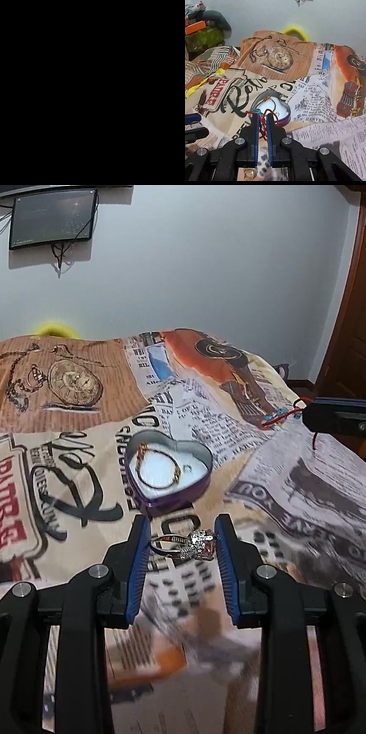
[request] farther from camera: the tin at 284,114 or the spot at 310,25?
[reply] The spot at 310,25
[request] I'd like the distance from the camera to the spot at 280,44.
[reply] 24.4 inches
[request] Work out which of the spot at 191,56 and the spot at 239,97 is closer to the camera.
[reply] The spot at 239,97
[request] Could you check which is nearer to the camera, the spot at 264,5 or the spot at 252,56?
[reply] The spot at 252,56
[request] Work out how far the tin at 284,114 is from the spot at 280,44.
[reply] 17.6 inches
